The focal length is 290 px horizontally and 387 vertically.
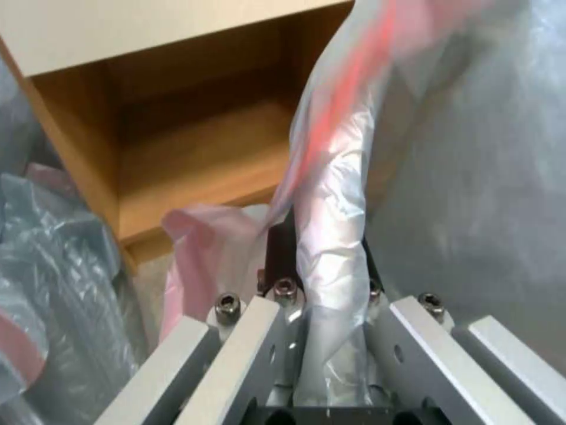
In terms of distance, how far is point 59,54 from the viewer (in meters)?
0.266

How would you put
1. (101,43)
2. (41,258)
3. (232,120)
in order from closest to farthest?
1. (101,43)
2. (41,258)
3. (232,120)

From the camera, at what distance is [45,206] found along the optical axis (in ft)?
1.193

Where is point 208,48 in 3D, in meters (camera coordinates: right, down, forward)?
(-0.156, -0.265, 0.612)

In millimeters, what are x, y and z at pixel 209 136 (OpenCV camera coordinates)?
(-137, -112, 548)

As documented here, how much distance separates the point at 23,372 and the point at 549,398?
13.38 inches

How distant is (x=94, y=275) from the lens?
36.6 centimetres

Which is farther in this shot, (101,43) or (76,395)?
(76,395)

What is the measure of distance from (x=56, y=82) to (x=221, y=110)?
29.2 centimetres

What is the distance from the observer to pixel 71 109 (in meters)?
0.360

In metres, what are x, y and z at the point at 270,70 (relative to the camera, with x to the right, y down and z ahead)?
(-0.025, -0.248, 0.663)

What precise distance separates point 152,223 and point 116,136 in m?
0.176

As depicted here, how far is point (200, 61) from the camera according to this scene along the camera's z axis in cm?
62.0

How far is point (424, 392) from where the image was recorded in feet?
0.246

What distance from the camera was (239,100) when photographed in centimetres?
60.5

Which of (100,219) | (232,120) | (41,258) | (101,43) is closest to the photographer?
(101,43)

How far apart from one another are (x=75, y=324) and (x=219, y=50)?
0.475 metres

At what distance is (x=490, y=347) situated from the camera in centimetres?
7.5

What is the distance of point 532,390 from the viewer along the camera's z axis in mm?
65

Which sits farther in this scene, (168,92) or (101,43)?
(168,92)

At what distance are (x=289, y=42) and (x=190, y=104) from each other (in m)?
0.228

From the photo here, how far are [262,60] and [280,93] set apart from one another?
3.76 inches
